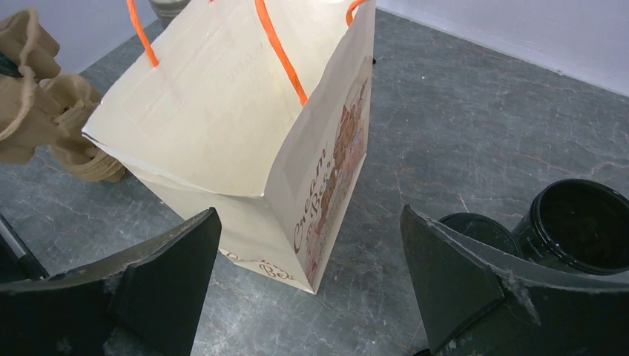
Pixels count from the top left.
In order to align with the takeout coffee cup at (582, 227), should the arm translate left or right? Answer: right
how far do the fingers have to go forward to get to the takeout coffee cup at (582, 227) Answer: ~9.2cm
